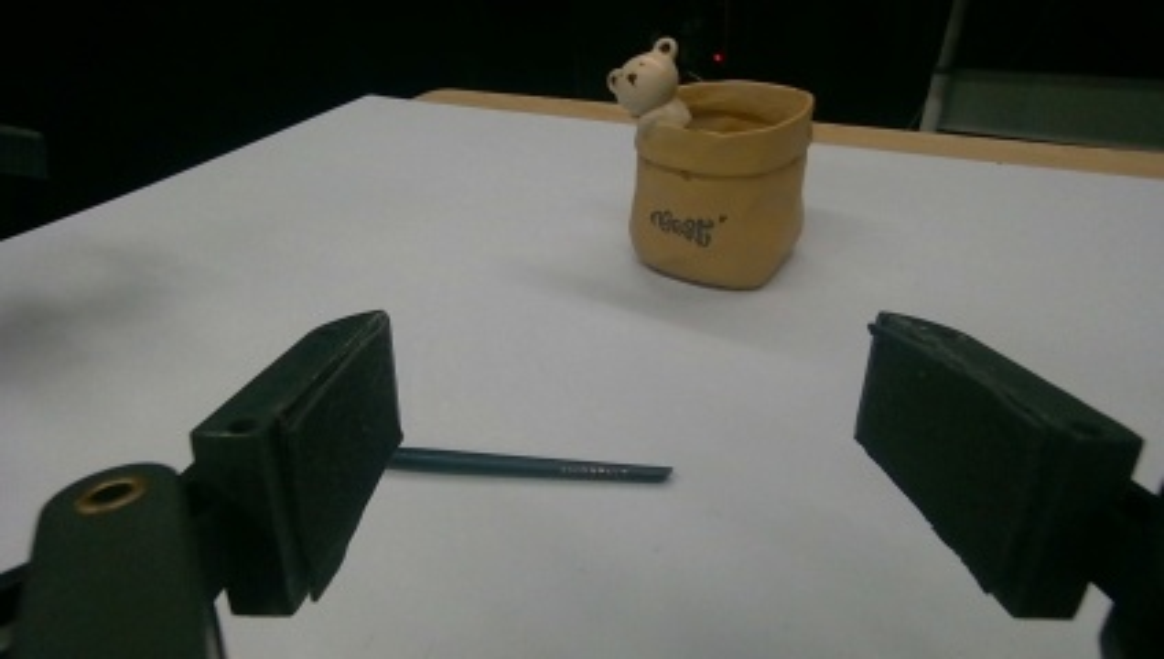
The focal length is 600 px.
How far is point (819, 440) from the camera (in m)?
0.208
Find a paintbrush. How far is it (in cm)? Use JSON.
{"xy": [531, 465], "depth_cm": 20.9}
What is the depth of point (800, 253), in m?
0.303
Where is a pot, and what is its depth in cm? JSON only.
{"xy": [715, 179], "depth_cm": 25.1}
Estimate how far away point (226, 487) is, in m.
0.065
